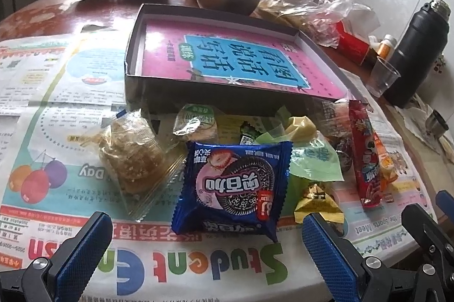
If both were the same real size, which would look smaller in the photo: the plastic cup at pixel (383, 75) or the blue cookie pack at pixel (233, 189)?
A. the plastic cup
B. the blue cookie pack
A
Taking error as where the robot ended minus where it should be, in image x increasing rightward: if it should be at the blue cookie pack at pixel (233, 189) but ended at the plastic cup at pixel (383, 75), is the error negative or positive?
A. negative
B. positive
B
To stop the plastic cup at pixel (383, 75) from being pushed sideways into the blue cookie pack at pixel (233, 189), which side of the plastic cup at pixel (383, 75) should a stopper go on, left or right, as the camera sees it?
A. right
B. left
B
